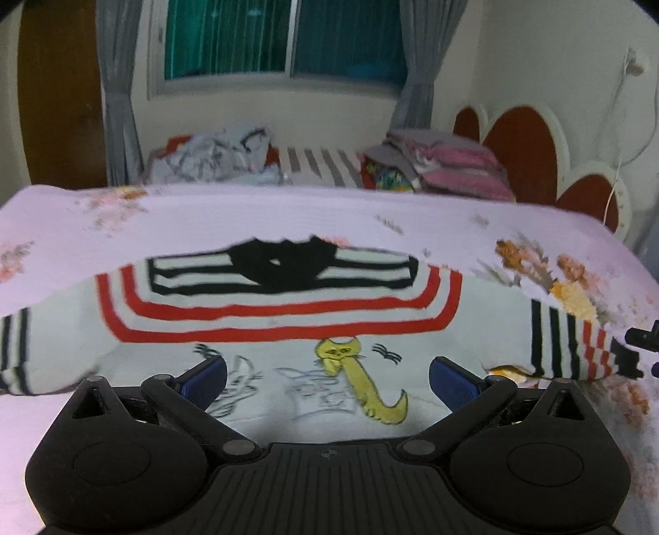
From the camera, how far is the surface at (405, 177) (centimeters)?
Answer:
116.1 cm
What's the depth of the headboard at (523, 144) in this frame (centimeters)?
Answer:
118.9 cm
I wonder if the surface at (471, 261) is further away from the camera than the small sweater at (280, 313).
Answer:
Yep
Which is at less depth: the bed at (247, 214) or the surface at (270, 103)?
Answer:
The bed at (247, 214)
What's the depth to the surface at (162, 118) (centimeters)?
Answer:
148.1 cm
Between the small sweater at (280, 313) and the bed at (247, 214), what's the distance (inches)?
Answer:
9.3 in
